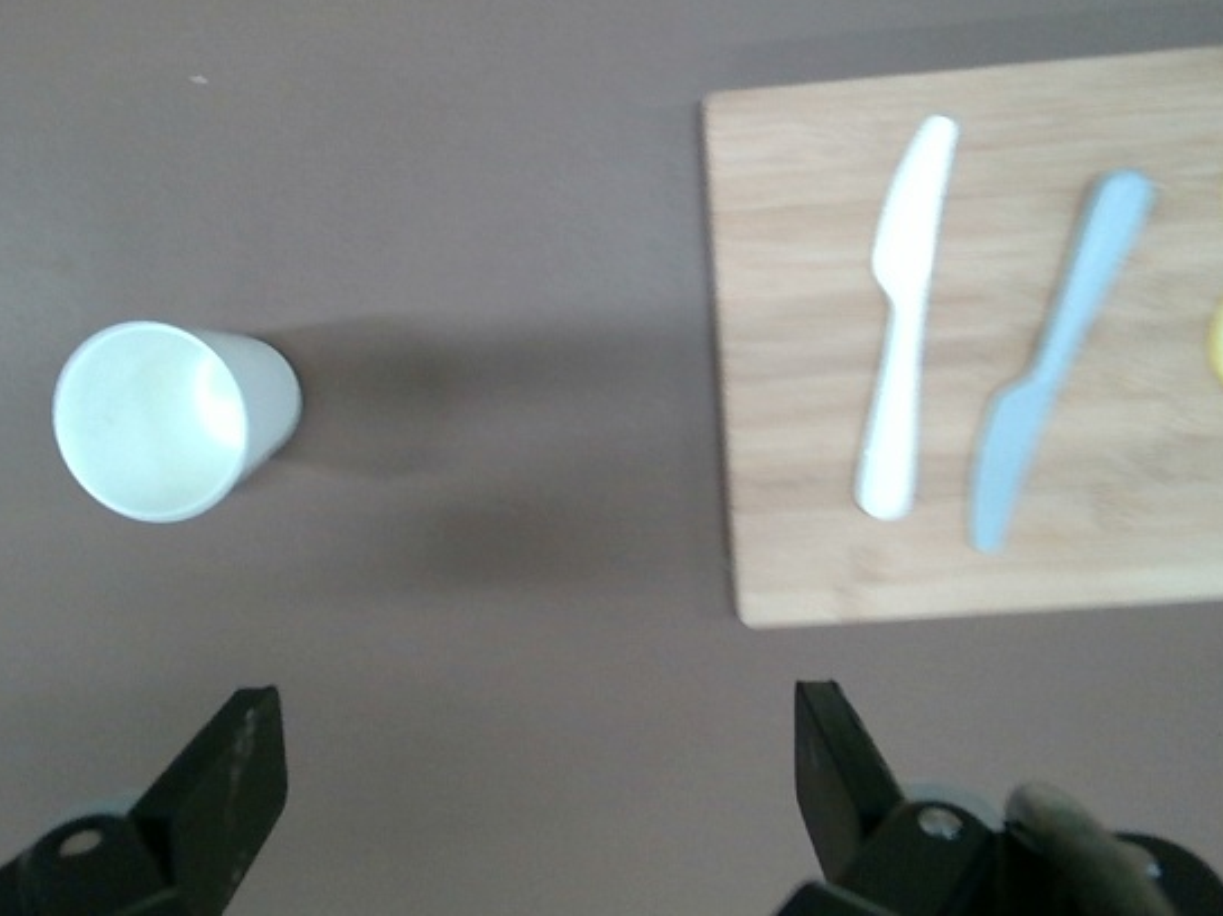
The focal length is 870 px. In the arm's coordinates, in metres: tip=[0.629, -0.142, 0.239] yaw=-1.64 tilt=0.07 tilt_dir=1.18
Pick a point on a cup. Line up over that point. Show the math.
Cup: pixel (169, 411)
Going straight down, the gripper lands at: (602, 461)
Offset right in the image ≈ -0.191 m
Offset up in the image ≈ 0.028 m
Image right, in the arm's axes = (cos(yaw), sin(yaw)) = (cos(-1.64), sin(-1.64)) = (-0.069, -0.998)
Image up, in the arm's axes = (-sin(yaw), cos(yaw)) = (0.998, -0.069)
Move = offset right × image right + offset up × image up = -0.191 × (-0.069, -0.998) + 0.028 × (0.998, -0.069) = (0.041, 0.189) m
Goal = tip + move = (0.629, -0.142) + (0.041, 0.189) = (0.670, 0.047) m
Distance to move = √(0.041² + 0.189²) = 0.193 m
Lined up to begin with (within 0.02 m)? 0.193 ≥ 0.02, so no
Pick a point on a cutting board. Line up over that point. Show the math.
Cutting board: pixel (1165, 495)
Going straight down, the gripper lands at: (602, 461)
Offset right in the image ≈ 0.251 m
Offset up in the image ≈ -0.015 m
Image right, in the arm's axes = (cos(yaw), sin(yaw)) = (cos(-1.64), sin(-1.64)) = (-0.069, -0.998)
Image up, in the arm's axes = (-sin(yaw), cos(yaw)) = (0.998, -0.069)
Move = offset right × image right + offset up × image up = 0.251 × (-0.069, -0.998) + (-0.015) × (0.998, -0.069) = (-0.032, -0.249) m
Goal = tip + move = (0.629, -0.142) + (-0.032, -0.249) = (0.597, -0.391) m
Distance to move = √((-0.032)² + (-0.249)²) = 0.251 m
Lined up to begin with (within 0.02 m)? 0.251 ≥ 0.02, so no
